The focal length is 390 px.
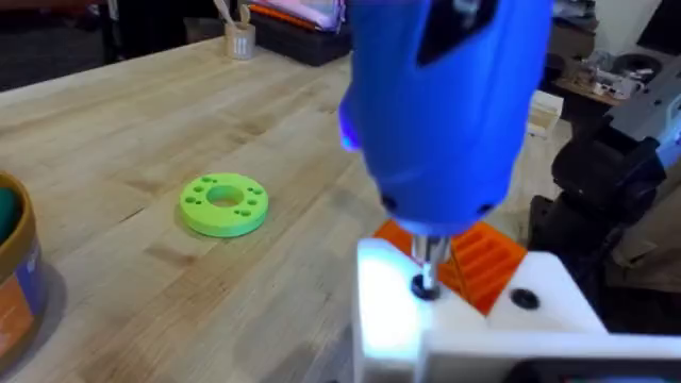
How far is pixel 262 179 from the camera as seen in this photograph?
483mm

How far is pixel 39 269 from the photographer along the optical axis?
10.59 inches

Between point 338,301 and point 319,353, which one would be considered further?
point 338,301

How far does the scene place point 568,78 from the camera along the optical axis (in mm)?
1643

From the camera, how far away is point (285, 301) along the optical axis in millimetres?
344

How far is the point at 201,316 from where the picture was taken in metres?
0.319

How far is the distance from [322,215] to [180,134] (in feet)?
0.785

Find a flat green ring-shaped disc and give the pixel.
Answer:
[225, 202]

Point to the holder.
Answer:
[468, 320]

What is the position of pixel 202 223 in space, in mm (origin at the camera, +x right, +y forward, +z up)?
(-133, 381, -28)

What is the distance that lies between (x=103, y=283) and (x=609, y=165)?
473 mm

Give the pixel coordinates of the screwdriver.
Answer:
(442,106)

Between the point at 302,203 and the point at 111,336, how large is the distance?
23.3 cm

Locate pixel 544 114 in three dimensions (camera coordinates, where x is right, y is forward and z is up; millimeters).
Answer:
(403, 756, 158)

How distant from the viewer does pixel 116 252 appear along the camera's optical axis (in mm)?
354

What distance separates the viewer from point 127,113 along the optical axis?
1.808 feet

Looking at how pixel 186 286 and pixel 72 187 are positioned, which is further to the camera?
pixel 72 187

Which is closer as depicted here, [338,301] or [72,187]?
[338,301]

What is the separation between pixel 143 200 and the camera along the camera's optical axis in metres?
0.414

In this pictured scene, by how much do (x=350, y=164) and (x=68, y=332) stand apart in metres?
0.370
